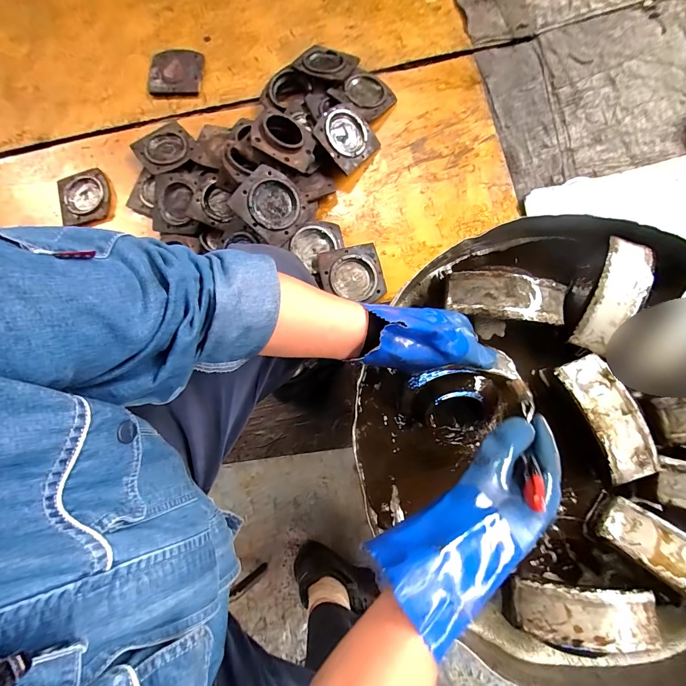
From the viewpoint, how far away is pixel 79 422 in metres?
0.206

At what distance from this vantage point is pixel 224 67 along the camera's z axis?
1.451 meters

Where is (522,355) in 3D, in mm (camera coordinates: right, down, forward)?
(265, 19, 510)

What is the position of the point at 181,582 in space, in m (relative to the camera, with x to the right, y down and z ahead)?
(-0.115, 0.170, 0.246)

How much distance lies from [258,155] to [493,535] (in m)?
0.966

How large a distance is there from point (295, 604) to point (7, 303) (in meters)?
0.857

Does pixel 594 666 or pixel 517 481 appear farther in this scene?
pixel 594 666

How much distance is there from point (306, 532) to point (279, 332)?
0.647 meters

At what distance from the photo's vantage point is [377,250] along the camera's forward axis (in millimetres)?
953

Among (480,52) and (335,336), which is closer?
(335,336)

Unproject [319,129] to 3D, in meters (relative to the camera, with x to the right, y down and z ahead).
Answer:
(-0.067, -0.626, 1.012)

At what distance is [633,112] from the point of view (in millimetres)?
992

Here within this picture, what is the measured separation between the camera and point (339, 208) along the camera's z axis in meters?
1.025

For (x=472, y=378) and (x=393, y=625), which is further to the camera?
(x=472, y=378)

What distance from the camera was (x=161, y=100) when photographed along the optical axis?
1.358 m

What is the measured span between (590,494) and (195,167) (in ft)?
4.318

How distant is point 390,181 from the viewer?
102.5 centimetres

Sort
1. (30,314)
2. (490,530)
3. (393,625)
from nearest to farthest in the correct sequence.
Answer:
1. (30,314)
2. (393,625)
3. (490,530)

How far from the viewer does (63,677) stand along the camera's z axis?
0.176 metres

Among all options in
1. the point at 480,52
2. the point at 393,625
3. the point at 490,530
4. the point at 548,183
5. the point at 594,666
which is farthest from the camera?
the point at 480,52

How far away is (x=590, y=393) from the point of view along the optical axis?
0.445 metres

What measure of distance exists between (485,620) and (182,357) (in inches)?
20.04

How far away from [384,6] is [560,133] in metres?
0.852
